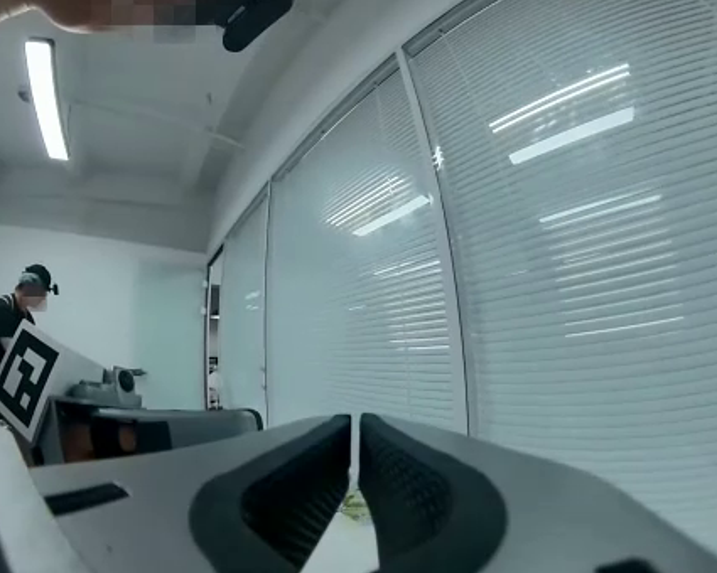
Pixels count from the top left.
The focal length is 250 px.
Depth reading at pixel <203, 194>?
roughly 323 cm

Depth of pixel <294, 88> from the viewer?
roughly 153 cm

What is the distance between the camera and pixel <242, 235>?
roughly 194 cm

If I'm looking through this camera, how far away is pixel <144, 128>?
roughly 198 cm

Tell me the distance from the camera to pixel <183, 172>.
roughly 269 cm

Is pixel <262, 354> or is pixel <237, 78> the farther one from the camera?
pixel <237, 78>

